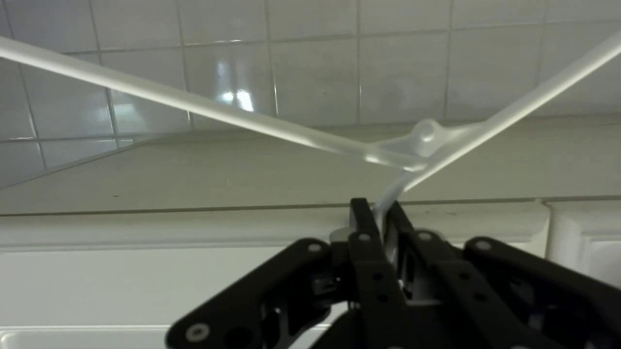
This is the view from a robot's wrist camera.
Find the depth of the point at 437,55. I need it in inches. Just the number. 17.1
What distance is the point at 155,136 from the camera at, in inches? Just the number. 19.0
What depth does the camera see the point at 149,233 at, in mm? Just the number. 186
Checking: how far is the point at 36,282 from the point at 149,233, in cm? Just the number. 7.4
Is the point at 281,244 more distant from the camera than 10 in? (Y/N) N
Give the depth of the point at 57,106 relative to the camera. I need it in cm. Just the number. 47.8
